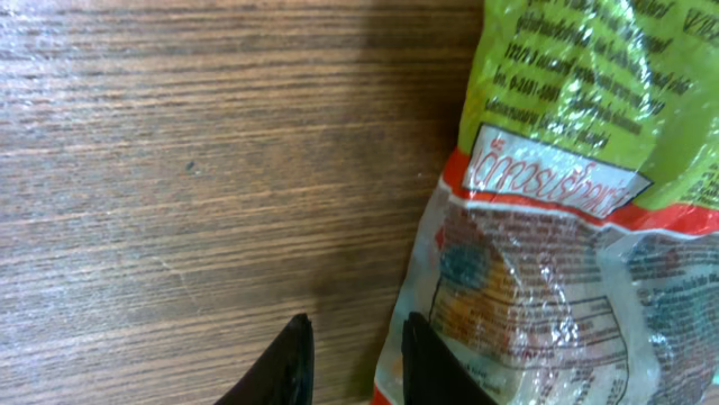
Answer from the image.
| deeper object, the spot at (142, 102) vs the spot at (411, 307) | the spot at (411, 307) |
| the spot at (396, 241) depth | 10.1 cm |
| 3D distance between the spot at (142, 102) and the spot at (411, 307) | 8.1 cm |
| distance from the spot at (128, 233) to the spot at (529, 246) | 9.2 cm |
| the spot at (489, 386) depth from viewpoint | 8.5 cm |
| depth of the spot at (420, 140) | 9.1 cm |
| the spot at (489, 386) to the spot at (420, 140) straight line | 6.1 cm |
| sensor-to-spot at (128, 233) distance | 8.4 cm |
